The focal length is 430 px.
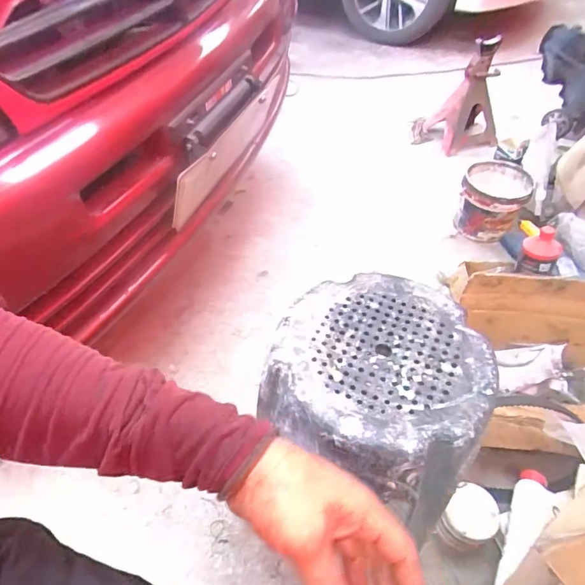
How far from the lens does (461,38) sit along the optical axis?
2.350 m

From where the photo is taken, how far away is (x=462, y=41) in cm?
233.1

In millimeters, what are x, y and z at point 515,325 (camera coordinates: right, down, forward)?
(511, 77, 985)

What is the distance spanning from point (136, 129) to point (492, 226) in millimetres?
1093

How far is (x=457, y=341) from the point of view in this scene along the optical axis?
2.001 feet

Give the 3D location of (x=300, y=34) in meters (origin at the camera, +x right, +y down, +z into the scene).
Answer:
(0.045, -1.467, 2.439)

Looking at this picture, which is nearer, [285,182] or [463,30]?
[285,182]

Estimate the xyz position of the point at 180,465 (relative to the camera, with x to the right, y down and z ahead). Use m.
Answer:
(-0.076, 0.117, 0.291)

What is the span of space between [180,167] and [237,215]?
722mm

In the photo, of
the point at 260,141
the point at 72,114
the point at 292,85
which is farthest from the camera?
the point at 292,85

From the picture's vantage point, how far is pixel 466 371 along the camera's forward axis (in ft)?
1.887

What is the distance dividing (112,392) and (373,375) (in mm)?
374

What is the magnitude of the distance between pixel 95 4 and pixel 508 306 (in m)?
0.950

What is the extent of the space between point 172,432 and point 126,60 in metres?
0.568

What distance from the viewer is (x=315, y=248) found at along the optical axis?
1.349m

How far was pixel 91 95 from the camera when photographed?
0.581 meters

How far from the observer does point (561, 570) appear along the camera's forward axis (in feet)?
1.074

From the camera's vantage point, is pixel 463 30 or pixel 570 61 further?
pixel 463 30

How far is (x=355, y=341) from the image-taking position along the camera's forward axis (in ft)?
2.025

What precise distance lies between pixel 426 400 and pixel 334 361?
0.419 feet

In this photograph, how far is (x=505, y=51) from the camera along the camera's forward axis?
2.366 meters

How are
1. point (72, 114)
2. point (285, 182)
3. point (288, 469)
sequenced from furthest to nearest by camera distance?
point (285, 182)
point (72, 114)
point (288, 469)

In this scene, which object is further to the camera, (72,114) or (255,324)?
(255,324)
